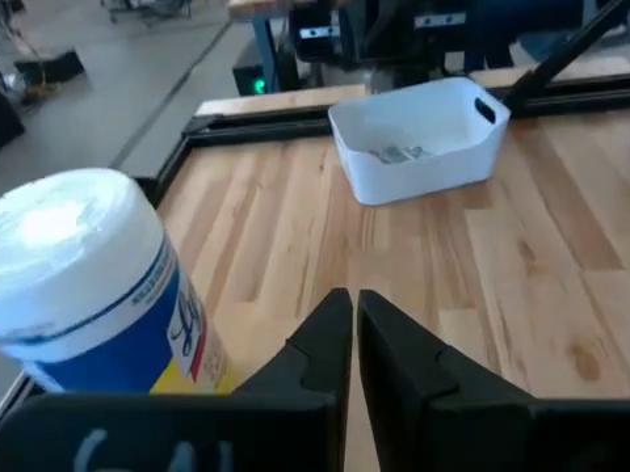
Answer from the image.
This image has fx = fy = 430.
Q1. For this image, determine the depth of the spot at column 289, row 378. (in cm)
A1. It's about 6.2 cm away.

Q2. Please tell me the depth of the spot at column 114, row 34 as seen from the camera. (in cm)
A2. 524.2 cm from the camera.

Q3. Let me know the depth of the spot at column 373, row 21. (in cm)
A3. Its depth is about 41.5 cm.

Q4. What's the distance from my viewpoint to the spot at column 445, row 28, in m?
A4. Its depth is about 0.423 m.

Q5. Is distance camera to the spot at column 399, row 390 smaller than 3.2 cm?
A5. No

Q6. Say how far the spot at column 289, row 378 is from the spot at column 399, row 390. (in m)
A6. Best guess: 0.020 m.

